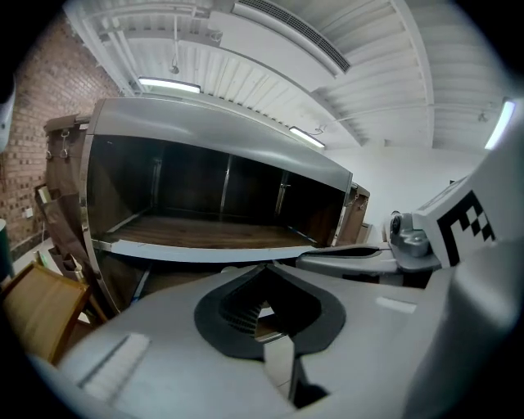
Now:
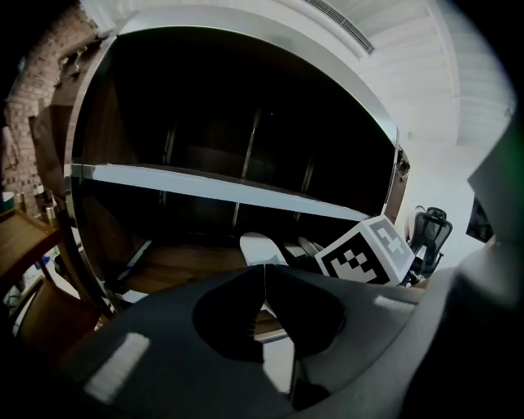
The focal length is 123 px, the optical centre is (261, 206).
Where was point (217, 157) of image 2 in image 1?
[197, 196]
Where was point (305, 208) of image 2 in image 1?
[258, 256]
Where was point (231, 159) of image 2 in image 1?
[209, 196]
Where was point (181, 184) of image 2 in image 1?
[174, 254]
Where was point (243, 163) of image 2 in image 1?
[220, 200]
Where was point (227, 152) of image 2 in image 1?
[205, 191]
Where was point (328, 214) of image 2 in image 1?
[278, 255]
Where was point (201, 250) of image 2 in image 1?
[191, 276]
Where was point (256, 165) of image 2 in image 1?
[233, 196]
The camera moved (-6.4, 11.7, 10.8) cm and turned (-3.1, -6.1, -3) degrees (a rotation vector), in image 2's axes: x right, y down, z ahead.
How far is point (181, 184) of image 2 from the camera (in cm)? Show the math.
Match in image 1: (174, 254)
Lens distortion: too large to triangulate
Estimated depth ≈ 15.2 cm
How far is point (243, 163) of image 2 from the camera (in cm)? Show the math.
Match in image 1: (220, 200)
Lens distortion: small
Corrected for the turn = (220, 200) rotated by (3.1, 6.1, 3) degrees = (234, 192)
Disparity in y = 192 - 163 = 29 px
Pixels from centre = 192 - 206 = -14 px
Depth = (focal length · move down - pixels from centre · move ahead) / disparity = (123 · 11.7 - (-14) · 10.8) / 29 = (1439.1 - (-151.2)) / 29 = 1590.3 / 29 = 54.8 cm
